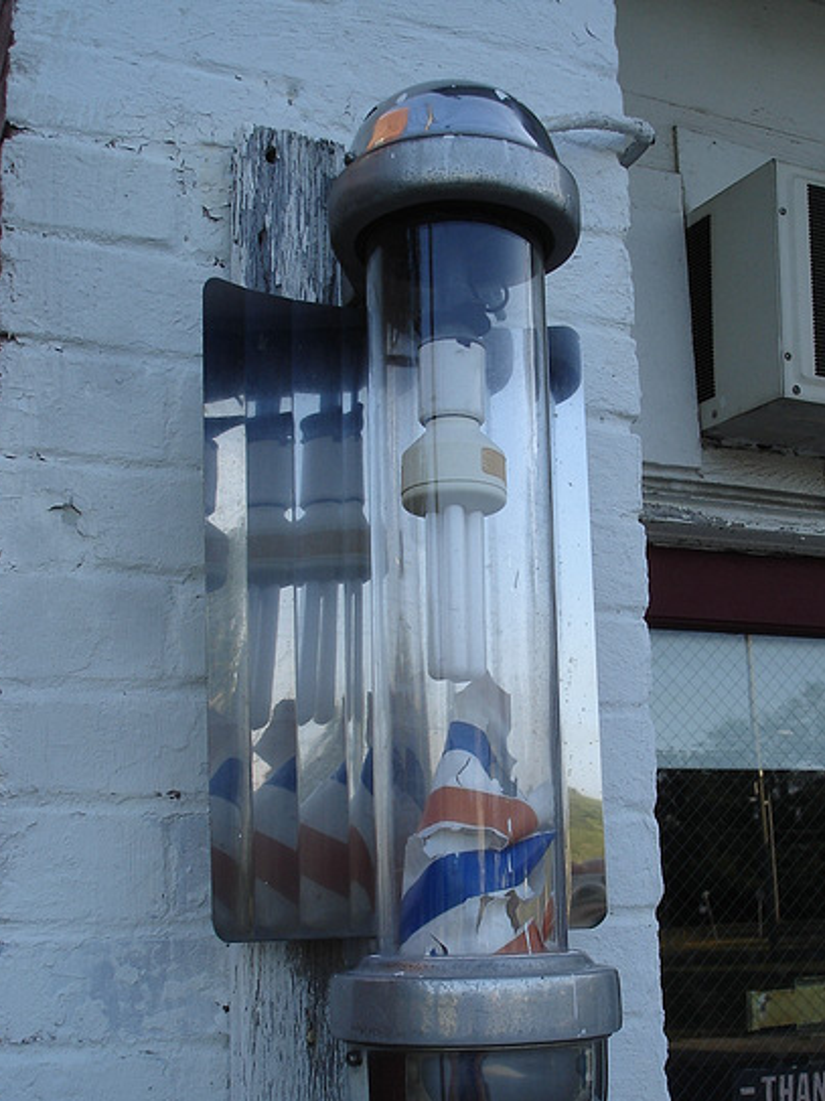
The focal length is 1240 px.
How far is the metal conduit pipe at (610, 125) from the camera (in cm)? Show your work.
Endpoints: (549, 118), (641, 158)
Physical size ≈ 10.7 cm
Size in pixels = √((641 - 549)² + (158 - 118)²) = 100 px
Depth = focal length × physical size / size in pixels = 1240 × 10.7 / 100 = 132.7 cm
